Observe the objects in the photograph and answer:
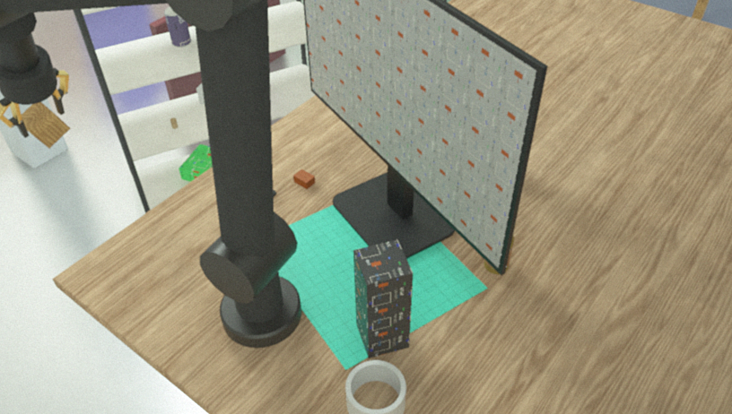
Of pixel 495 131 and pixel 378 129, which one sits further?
pixel 378 129

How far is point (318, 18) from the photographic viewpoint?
1232 millimetres

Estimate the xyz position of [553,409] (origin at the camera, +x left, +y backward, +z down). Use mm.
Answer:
(-288, -1005, 312)

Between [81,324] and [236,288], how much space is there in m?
1.305

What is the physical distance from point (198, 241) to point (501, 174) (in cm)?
63.2

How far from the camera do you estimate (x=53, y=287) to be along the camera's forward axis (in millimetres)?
2174

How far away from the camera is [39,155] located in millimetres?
2599

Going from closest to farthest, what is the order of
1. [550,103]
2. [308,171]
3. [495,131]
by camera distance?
[495,131] < [308,171] < [550,103]

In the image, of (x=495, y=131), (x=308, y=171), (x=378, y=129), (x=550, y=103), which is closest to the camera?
(x=495, y=131)

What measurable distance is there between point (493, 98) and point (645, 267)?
0.546 metres

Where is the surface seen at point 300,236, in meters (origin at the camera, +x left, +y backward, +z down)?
(0.129, -1.272, 0.057)

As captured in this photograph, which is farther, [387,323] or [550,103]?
[550,103]

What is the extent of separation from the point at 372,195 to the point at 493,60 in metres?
0.548

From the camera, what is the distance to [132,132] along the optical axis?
7.612ft

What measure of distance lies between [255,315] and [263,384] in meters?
0.111

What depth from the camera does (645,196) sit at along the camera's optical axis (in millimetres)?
1340

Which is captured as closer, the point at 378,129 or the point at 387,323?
the point at 387,323

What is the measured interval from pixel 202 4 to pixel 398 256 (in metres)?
0.480

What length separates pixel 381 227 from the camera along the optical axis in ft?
4.175

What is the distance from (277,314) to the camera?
1.096 m

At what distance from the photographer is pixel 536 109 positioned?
81.0 cm

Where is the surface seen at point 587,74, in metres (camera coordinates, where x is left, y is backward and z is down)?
(-0.562, -1.662, -0.336)

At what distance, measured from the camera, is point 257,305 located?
1.051m
